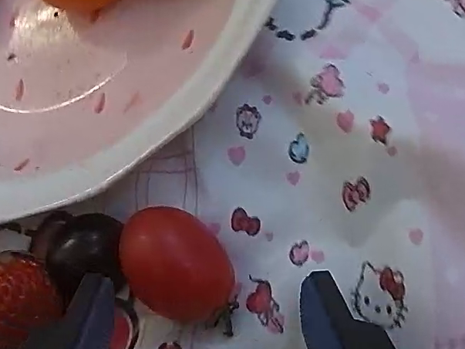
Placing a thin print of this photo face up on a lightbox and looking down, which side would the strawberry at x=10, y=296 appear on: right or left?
left
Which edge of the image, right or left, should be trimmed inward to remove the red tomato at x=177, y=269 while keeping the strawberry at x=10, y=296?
right
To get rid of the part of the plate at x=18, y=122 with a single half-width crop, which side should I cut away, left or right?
left
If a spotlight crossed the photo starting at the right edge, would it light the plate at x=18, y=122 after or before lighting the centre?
after
